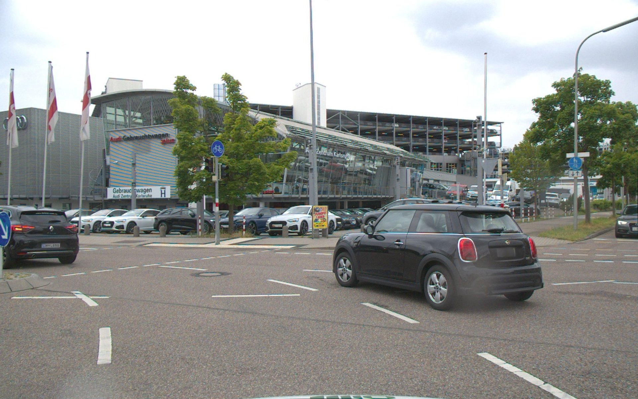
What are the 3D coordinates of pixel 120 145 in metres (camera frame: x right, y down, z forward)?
(-19.79, -4.70, 52.08)

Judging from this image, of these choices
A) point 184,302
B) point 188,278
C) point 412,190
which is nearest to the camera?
point 184,302

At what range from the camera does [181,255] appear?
16199 mm

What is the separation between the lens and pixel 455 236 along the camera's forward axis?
23.7 ft

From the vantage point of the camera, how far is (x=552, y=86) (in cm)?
2946

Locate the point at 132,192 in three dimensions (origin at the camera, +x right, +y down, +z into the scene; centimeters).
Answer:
(-1534, -30, 4284)

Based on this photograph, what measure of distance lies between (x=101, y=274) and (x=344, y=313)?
21.8ft

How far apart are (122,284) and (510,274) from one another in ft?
22.6

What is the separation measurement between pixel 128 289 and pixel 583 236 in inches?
766

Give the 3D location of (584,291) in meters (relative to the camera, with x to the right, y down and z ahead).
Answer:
(4.27, 1.49, 8.78)

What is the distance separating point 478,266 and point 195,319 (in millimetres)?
3660

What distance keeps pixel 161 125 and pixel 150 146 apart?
2218 millimetres

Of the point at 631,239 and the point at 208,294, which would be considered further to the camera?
the point at 631,239

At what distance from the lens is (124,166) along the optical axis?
52.0m

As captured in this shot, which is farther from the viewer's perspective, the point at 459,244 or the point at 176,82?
the point at 176,82

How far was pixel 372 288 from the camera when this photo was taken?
9276 millimetres

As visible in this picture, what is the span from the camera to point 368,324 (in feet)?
21.4

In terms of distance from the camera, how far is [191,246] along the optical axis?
65.6ft

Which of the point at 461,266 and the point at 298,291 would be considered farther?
the point at 298,291

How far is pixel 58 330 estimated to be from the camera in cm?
643

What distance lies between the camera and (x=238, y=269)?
40.2 feet

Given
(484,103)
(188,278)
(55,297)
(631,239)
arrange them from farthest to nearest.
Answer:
(484,103)
(631,239)
(188,278)
(55,297)

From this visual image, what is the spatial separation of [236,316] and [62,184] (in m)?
61.9
